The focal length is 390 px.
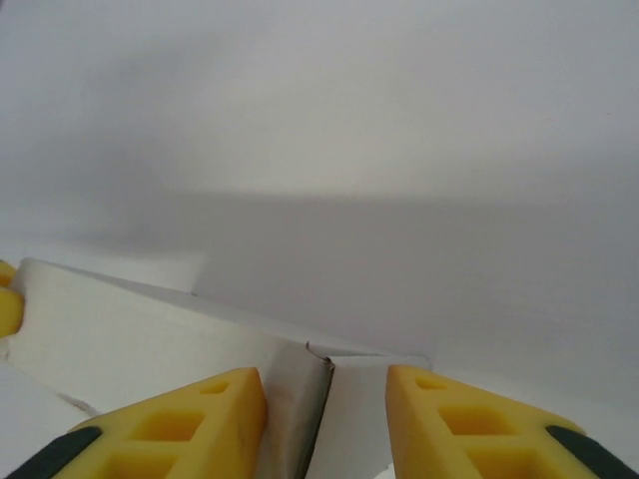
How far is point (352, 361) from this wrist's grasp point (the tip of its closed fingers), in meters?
0.010

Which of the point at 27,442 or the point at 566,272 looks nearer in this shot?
the point at 566,272

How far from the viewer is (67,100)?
0.378m

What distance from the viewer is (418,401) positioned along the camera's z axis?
73mm

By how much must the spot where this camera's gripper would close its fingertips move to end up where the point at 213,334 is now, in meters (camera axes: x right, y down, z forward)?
(-0.030, -0.010, 0.010)

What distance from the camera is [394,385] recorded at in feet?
0.285

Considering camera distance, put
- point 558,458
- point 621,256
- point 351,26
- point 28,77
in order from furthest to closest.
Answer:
1. point 28,77
2. point 351,26
3. point 621,256
4. point 558,458

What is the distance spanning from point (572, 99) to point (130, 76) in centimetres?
33.1

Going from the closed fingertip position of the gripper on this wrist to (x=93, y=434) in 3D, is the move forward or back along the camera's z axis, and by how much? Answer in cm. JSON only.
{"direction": "back", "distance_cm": 3.0}

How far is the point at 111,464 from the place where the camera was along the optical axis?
5.8 cm

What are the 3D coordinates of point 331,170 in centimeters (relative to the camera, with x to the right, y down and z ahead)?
(0.6, -3.7, 21.3)

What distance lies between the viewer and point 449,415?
71 mm

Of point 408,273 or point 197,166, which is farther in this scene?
point 197,166

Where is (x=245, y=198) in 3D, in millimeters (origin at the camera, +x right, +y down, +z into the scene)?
(-46, -25, 237)

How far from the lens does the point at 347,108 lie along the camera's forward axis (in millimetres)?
218

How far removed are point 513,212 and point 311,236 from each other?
0.098 meters

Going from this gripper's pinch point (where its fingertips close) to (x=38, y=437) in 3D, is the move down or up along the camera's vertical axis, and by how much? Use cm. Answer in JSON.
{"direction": "down", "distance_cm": 10.4}

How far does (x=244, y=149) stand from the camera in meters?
0.248

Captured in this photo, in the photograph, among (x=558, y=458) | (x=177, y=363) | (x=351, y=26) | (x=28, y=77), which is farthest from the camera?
(x=28, y=77)

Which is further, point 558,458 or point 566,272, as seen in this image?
point 566,272

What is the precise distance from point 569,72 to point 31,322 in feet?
0.787

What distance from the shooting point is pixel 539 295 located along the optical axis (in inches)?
5.99

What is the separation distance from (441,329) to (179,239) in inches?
6.86

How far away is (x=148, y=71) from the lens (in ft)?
1.058

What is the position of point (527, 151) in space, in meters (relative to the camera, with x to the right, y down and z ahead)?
(0.089, -0.038, 0.168)

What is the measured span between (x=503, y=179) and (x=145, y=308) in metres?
0.150

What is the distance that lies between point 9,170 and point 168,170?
0.247m
